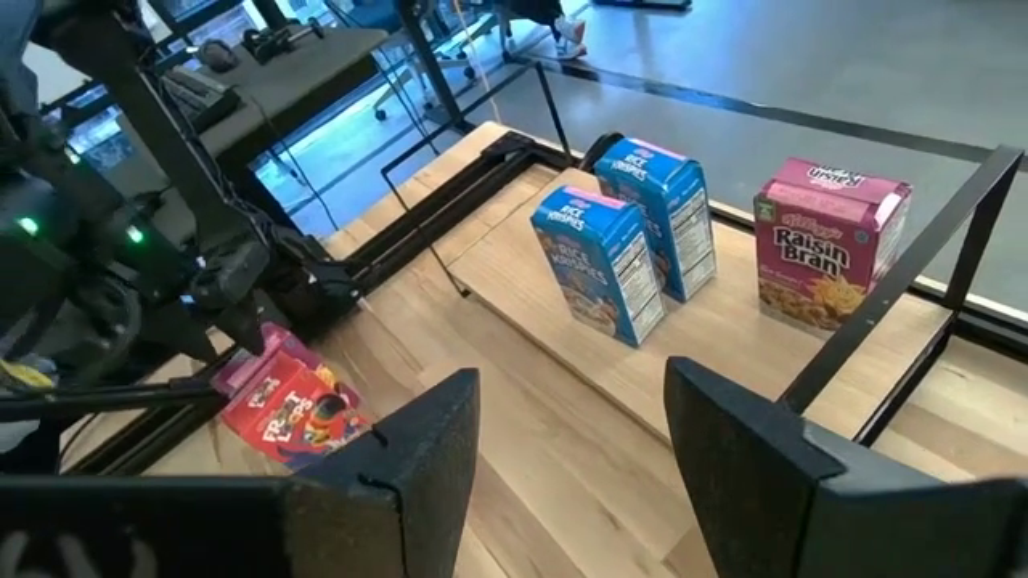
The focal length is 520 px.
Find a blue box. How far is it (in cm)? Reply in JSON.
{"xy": [590, 227], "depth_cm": 35.2}
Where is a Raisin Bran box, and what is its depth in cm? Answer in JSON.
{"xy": [829, 211], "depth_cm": 29.5}
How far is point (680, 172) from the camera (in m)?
0.362
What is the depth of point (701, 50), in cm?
265.4
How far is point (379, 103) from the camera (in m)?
3.449
